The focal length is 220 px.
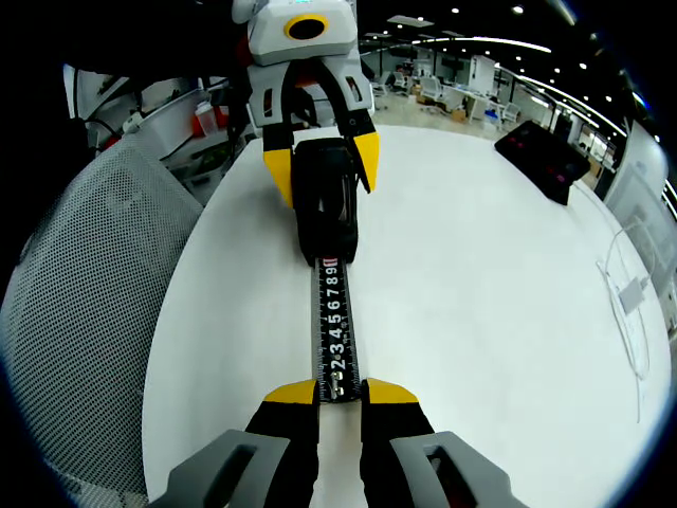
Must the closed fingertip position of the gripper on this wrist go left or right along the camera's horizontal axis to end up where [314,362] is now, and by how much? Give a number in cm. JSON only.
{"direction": "left", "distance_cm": 2.0}

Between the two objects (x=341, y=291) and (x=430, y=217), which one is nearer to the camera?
(x=341, y=291)

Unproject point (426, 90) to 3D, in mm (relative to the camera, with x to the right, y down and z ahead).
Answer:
(1493, -3065, 2707)

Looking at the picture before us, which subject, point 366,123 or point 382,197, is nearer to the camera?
point 366,123

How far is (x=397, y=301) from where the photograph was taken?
0.520 feet

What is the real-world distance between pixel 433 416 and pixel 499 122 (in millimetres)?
4780

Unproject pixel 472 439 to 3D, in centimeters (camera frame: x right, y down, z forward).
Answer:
(8.5, 10.9, 9.4)

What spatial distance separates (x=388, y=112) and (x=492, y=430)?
3453 mm

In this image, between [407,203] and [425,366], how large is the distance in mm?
166

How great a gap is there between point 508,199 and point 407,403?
0.308 metres

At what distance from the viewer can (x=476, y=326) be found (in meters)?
0.142

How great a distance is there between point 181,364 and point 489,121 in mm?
4631

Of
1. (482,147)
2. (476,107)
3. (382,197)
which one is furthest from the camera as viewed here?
(476,107)

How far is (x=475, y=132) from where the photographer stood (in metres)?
2.291

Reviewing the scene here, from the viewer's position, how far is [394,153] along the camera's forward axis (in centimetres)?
30.4

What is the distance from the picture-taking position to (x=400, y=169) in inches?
10.68

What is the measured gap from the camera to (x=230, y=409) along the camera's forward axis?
11.3 cm

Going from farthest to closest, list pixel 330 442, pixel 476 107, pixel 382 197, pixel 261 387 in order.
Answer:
1. pixel 476 107
2. pixel 382 197
3. pixel 261 387
4. pixel 330 442

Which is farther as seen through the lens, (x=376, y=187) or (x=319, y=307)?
(x=376, y=187)

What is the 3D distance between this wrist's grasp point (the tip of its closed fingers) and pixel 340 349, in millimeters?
15

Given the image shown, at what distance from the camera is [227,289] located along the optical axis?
0.558ft

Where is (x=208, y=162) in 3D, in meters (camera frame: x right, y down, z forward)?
(-0.878, -0.720, 1.197)

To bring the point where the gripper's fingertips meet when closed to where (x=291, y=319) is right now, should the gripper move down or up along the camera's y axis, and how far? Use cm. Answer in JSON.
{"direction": "up", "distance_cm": 2.7}

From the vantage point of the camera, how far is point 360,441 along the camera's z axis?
10.3cm

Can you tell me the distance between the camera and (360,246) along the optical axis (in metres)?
0.191

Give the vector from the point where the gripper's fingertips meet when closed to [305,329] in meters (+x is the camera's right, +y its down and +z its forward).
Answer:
(-0.028, -0.021, 0.023)

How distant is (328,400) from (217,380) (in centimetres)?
8.0
